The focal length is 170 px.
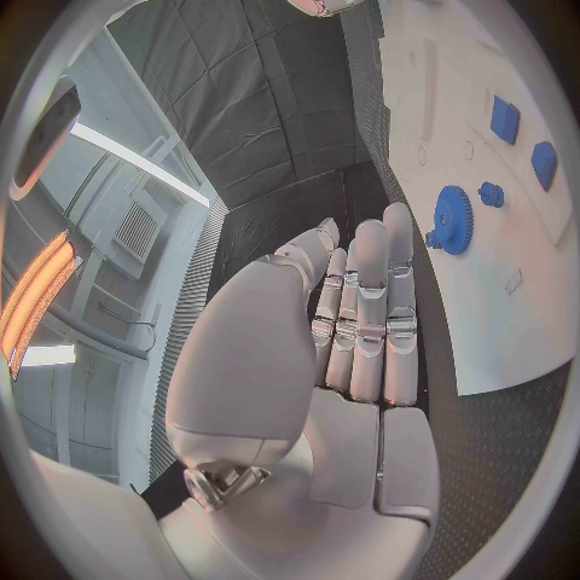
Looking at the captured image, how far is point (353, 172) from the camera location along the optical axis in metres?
0.907

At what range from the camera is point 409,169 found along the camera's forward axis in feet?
0.653

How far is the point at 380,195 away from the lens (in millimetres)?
763

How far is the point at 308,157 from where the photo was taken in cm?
95.6

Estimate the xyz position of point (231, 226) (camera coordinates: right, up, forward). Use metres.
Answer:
(-0.495, 0.421, 1.236)

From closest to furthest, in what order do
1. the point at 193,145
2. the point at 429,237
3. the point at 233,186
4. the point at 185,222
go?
the point at 429,237
the point at 193,145
the point at 233,186
the point at 185,222

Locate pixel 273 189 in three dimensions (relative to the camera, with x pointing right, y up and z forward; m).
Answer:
(-0.144, 0.632, 1.165)

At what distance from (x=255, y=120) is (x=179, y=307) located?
3.995ft

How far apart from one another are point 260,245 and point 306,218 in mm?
318

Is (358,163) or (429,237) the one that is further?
(358,163)

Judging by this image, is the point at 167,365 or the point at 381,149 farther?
the point at 167,365

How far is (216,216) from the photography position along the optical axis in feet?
4.673

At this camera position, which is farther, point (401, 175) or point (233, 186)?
point (233, 186)

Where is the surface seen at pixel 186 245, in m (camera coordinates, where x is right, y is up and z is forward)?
(-1.075, 0.369, 1.438)

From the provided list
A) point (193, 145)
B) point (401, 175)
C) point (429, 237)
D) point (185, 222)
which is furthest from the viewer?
point (185, 222)

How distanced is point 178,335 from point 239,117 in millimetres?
1268

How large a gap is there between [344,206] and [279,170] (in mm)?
536

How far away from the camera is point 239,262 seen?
1.030 m

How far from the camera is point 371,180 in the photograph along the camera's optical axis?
82.1 cm

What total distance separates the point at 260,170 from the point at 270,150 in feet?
0.507

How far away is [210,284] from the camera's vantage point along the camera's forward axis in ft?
3.552

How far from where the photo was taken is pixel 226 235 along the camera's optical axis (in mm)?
1217

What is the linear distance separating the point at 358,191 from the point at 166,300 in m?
1.672
